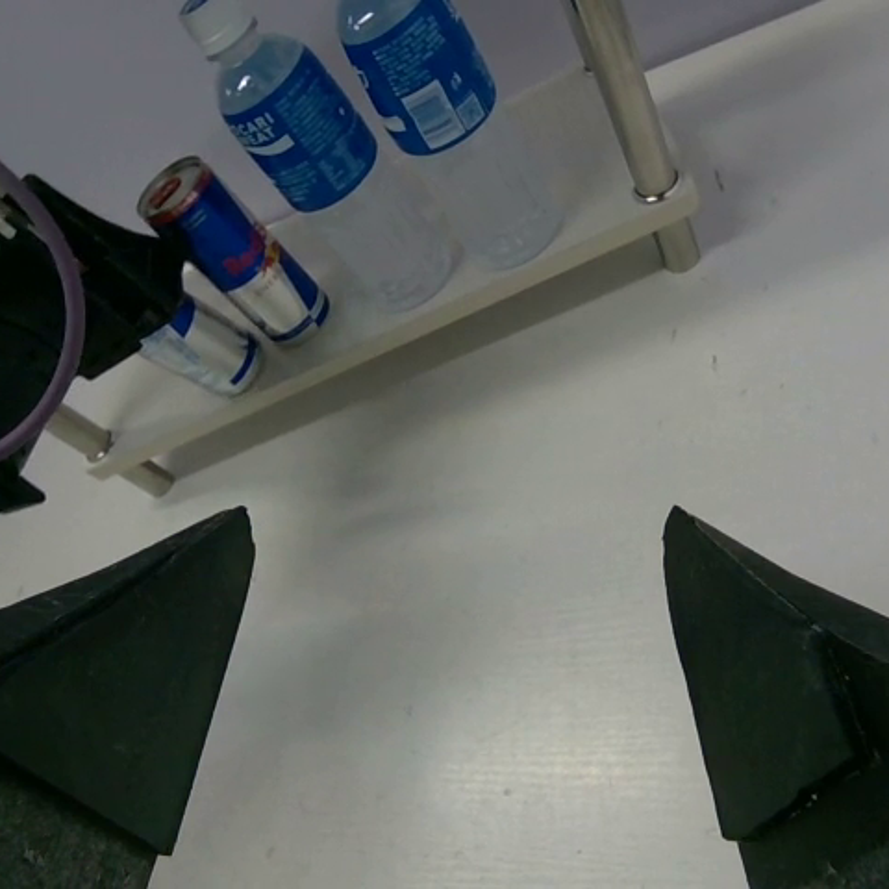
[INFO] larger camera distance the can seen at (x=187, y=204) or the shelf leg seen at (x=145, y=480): shelf leg
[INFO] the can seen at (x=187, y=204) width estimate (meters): 0.048
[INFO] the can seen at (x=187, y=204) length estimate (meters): 0.139
